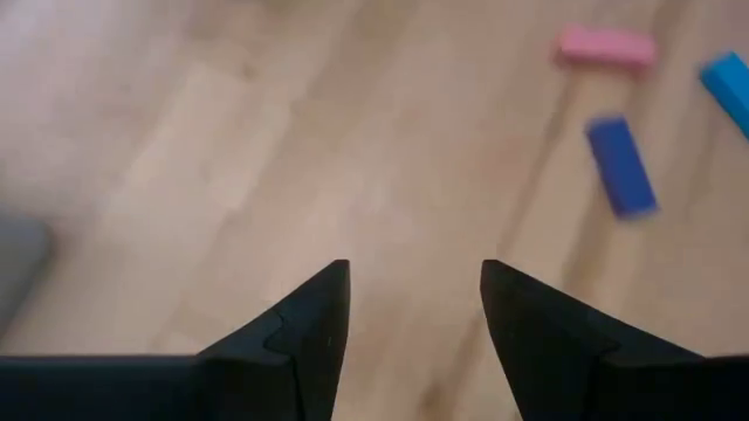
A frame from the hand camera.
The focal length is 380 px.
**What's the left-right separation from the fingertips to the blue bar located at [612, 142]?**
Right 16.7 cm.

**How far is it, along the gripper's heading, from the fingertips to the blue bar located at [612, 142]?**
19.0 cm.

**What up/down adjustment of the end effector, in its own frame, centers it on the blue bar located at [612, 142]?**
Up 1.0 cm.

